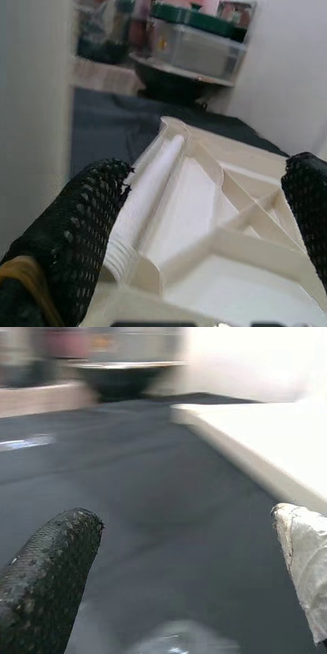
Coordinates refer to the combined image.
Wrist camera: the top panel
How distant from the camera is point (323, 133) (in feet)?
2.08

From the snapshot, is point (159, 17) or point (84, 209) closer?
point (84, 209)

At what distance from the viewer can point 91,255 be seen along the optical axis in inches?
2.86

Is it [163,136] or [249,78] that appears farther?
[249,78]

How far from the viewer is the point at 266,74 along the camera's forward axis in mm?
844

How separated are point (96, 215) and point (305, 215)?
6.2 centimetres

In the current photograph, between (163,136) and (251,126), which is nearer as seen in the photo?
(163,136)

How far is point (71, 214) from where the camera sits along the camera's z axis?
0.220ft

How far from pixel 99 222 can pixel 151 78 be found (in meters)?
0.95

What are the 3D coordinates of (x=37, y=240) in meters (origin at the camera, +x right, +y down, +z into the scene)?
(-0.027, 0.017, 0.062)

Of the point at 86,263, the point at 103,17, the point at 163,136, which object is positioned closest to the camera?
the point at 86,263

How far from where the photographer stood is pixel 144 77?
0.98 meters

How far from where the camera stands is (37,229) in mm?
66

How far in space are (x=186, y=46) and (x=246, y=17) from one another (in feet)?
0.86

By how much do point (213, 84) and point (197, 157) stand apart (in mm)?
577

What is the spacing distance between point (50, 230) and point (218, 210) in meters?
0.30

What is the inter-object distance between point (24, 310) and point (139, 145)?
449mm

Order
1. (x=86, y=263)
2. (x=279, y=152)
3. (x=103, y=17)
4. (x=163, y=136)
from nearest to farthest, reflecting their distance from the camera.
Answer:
(x=86, y=263) < (x=163, y=136) < (x=279, y=152) < (x=103, y=17)

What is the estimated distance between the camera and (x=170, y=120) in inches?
20.72

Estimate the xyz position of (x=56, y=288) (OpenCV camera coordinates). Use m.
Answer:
(-0.023, 0.027, 0.062)

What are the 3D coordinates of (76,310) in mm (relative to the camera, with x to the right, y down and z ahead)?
(-20, 35, 66)

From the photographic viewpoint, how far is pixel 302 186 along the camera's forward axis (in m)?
0.08

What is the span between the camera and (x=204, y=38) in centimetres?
89.5
